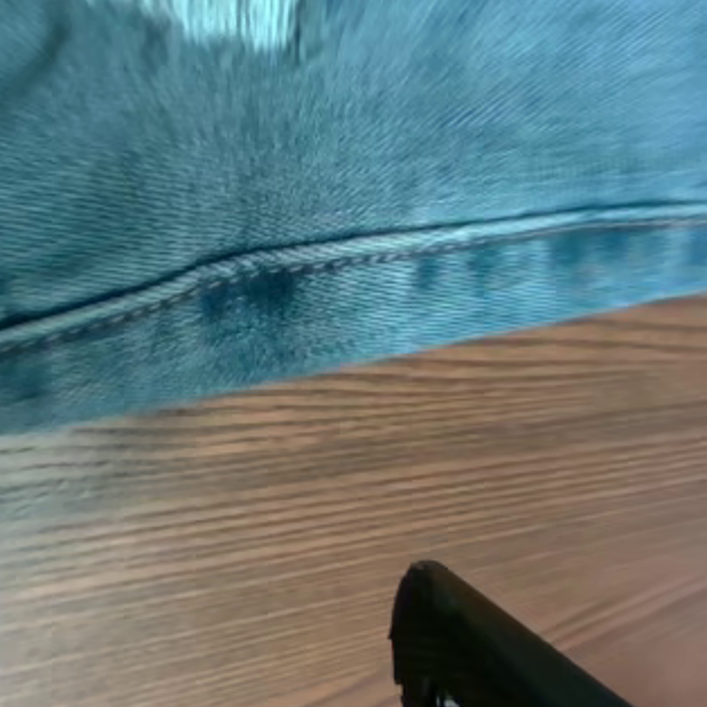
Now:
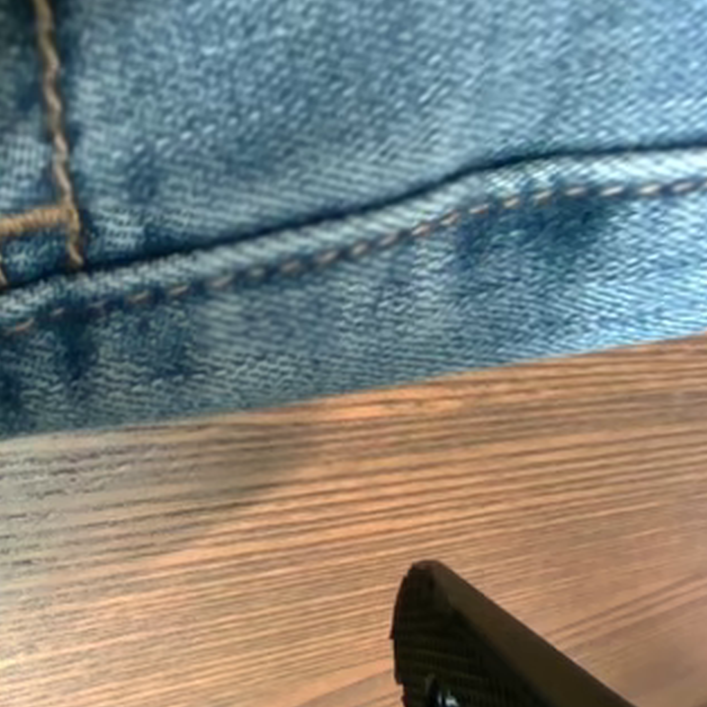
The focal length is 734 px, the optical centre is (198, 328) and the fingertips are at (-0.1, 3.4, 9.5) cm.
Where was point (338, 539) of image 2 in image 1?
[237, 561]
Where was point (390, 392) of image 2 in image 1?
[249, 430]
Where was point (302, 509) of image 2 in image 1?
[197, 534]
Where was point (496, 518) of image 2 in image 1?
[382, 543]
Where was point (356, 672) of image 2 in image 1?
[288, 700]
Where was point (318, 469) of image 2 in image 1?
[204, 497]
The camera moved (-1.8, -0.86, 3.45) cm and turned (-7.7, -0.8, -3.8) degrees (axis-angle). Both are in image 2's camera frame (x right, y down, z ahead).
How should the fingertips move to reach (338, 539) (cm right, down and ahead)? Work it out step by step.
In image 1: (237, 561)
Lens distortion: small
With the camera's turn undone = (237, 561) rotated by (7.7, 0.8, 3.8) degrees = (234, 459)
Parallax in x = 234 - 338 = -104 px
Pixels from centre = 234 - 198 = 36 px
Depth = (focal length * move right - pixels from centre * move ahead) / parallax = (734 * (-1.8) - 36 * 3.45) / (-104) = (-1321.2 - 124.2) / (-104) = -1445.4 / (-104) = 13.9 cm
Right of the camera = (x - centre x) * depth / focal length = (338 - 198) * 13.9 / 734 = 2.7 cm
Down from the camera = (y - centre y) * depth / focal length = (539 - 328) * 13.9 / 734 = 4.0 cm
From the fingertips = (right, down, depth) - fingertips = (2.7, 4.0, 13.9) - (-0.1, 3.4, 9.5) = (2.8, 0.6, 4.4) cm
Would closing now pinch that exact spot? no
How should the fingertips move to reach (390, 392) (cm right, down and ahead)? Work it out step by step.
In image 1: (249, 430)
Lens distortion: small
With the camera's turn undone = (249, 430) rotated by (7.7, 0.8, 3.8) degrees = (255, 334)
Parallax in x = 255 - 390 = -135 px
Pixels from centre = 255 - 198 = 57 px
Depth = (focal length * move right - pixels from centre * move ahead) / parallax = (734 * (-1.8) - 57 * 3.45) / (-135) = (-1321.2 - 196.65) / (-135) = -1517.85 / (-135) = 11.2 cm
Right of the camera = (x - centre x) * depth / focal length = (390 - 198) * 11.2 / 734 = 2.9 cm
Down from the camera = (y - centre y) * depth / focal length = (392 - 328) * 11.2 / 734 = 1.0 cm
From the fingertips = (right, down, depth) - fingertips = (2.9, 1.0, 11.2) - (-0.1, 3.4, 9.5) = (3.0, -2.4, 1.7) cm
Would closing now pinch that exact spot? no
